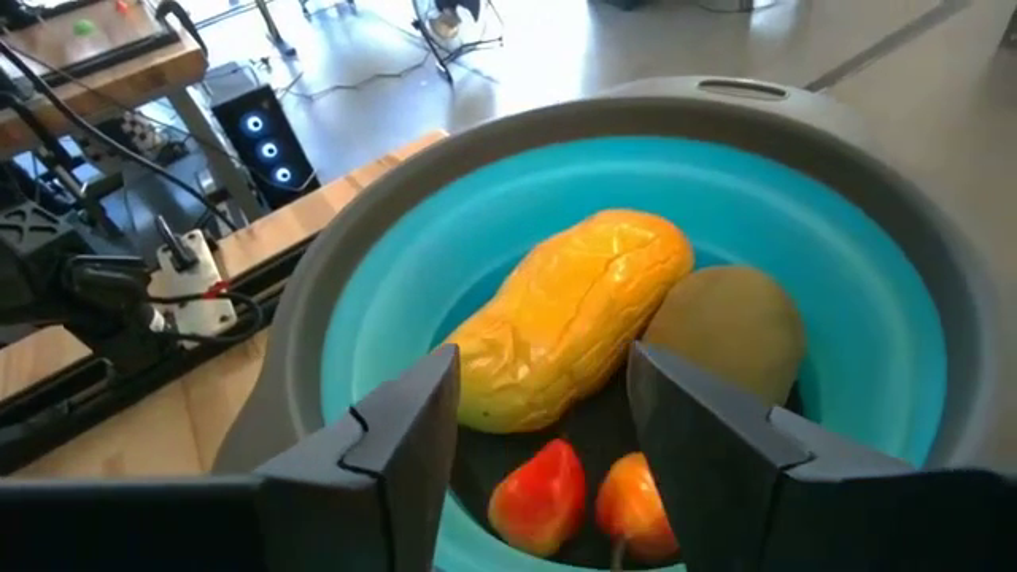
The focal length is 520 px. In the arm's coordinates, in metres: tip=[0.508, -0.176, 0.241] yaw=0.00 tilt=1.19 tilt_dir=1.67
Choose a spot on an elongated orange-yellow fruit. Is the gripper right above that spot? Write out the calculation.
Elongated orange-yellow fruit: pixel (576, 318)
Spot straight below the gripper: (595, 520)
Gap right in the image ~ 0.004 m
Gap up in the image ~ 0.055 m
Image right, in the arm's axes = (cos(yaw), sin(yaw)) = (cos(0.00), sin(0.00)) = (1.000, 0.000)
Image up, in the arm's axes = (-sin(yaw), cos(yaw)) = (0.000, 1.000)
Move = gap right * image right + gap up * image up = 0.004 * (1.000, 0.000) + 0.055 * (0.000, 1.000) = (0.004, 0.055) m
Goal = tip + move = (0.508, -0.176) + (0.004, 0.055) = (0.512, -0.121) m
Distance to move = sqrt(0.004**2 + 0.055**2) = 0.055 m
Lined up (within 0.02 m)? 0.055 >= 0.02, so no
